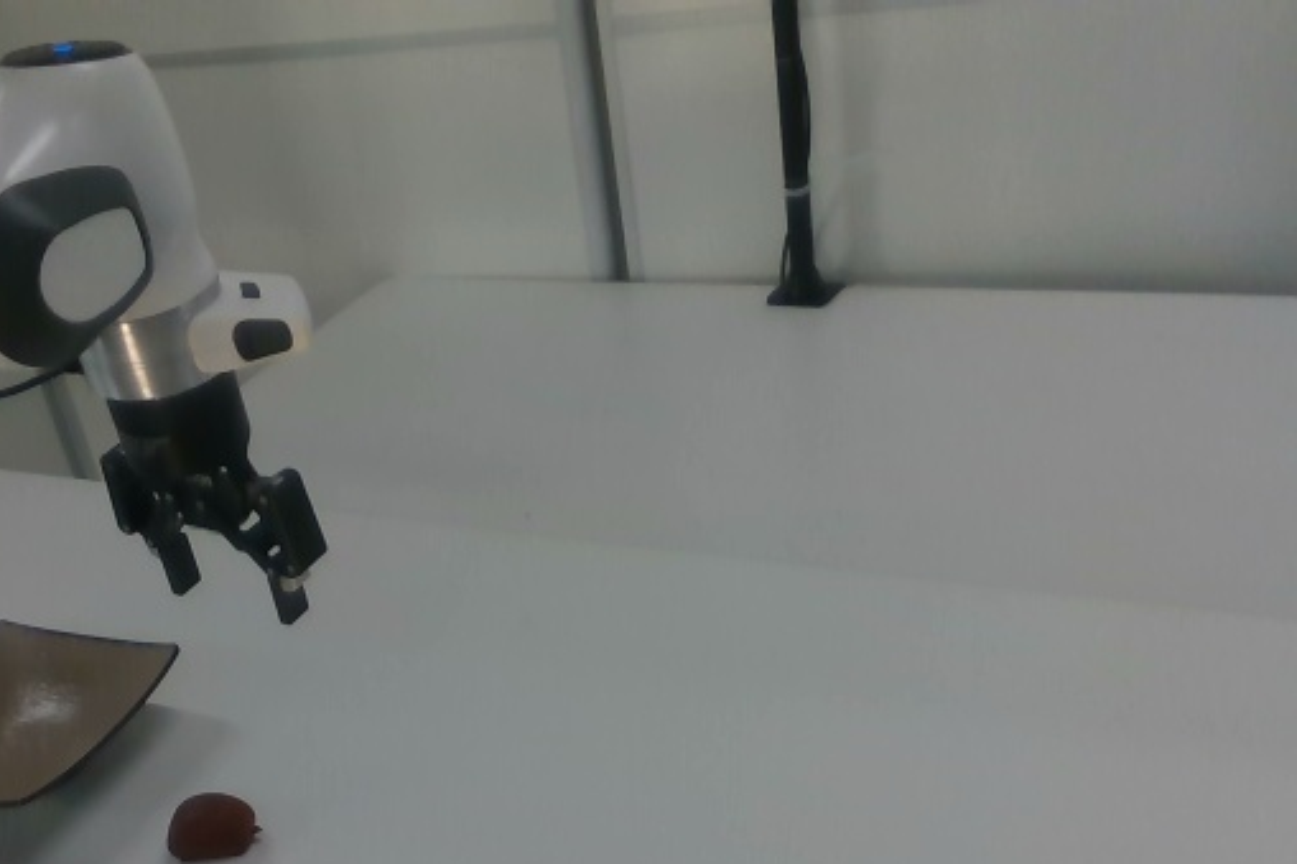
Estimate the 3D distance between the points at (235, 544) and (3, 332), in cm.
22.5
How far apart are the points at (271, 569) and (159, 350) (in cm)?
15.4
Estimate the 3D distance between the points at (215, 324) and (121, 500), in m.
0.174
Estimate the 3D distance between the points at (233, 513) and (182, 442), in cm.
6.1
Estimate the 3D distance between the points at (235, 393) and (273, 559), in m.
0.101
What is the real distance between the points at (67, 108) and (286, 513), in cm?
25.3
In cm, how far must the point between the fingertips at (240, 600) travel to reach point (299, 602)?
5.8
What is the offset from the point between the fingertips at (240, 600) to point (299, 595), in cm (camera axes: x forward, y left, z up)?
-4.1, -4.2, 0.3
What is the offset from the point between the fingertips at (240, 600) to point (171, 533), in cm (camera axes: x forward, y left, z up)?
-0.1, 4.4, 4.2
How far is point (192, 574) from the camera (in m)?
1.007
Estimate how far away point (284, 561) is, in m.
0.915
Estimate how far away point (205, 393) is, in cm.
87.2
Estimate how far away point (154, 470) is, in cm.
88.9
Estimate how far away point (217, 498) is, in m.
0.915
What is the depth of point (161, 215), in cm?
80.5
